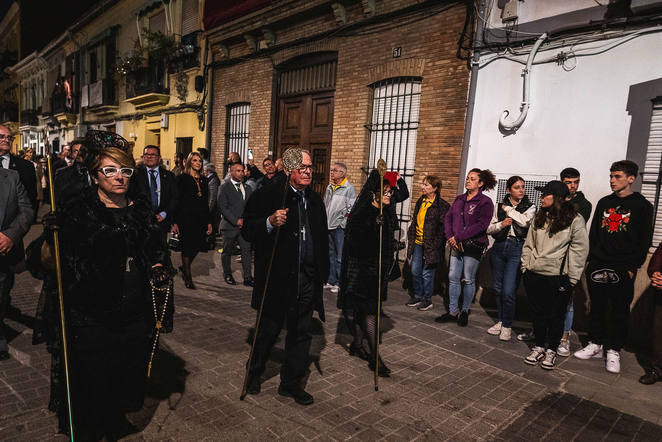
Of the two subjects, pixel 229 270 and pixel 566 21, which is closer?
pixel 566 21

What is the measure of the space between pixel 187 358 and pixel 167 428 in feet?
3.98

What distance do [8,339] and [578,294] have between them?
22.7ft

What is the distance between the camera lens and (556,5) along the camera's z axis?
20.3ft

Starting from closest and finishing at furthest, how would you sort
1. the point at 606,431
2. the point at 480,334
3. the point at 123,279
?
the point at 123,279
the point at 606,431
the point at 480,334

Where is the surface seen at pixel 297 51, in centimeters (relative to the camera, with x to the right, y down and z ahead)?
(-80, -412, 1047)

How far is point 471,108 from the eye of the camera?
23.5 ft

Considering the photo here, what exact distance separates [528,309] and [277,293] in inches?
181

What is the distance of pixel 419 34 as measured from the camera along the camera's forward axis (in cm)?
791

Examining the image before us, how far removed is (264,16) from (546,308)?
9.82m

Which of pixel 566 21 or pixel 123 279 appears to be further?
pixel 566 21

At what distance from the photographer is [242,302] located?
6278 millimetres

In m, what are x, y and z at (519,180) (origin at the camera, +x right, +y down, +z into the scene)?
(2.30, -0.49, 5.13)

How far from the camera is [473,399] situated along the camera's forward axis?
3.69m

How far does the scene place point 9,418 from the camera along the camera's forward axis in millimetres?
3143

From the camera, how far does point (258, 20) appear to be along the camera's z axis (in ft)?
36.8

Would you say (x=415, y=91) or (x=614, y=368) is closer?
(x=614, y=368)

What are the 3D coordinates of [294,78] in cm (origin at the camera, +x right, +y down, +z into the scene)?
(-92, -361, 1087)

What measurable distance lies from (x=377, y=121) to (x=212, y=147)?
6510 millimetres

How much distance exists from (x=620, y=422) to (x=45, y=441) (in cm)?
430

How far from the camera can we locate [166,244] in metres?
2.77

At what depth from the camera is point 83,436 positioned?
2.99m

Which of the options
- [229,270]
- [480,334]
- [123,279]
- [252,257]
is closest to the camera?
[123,279]
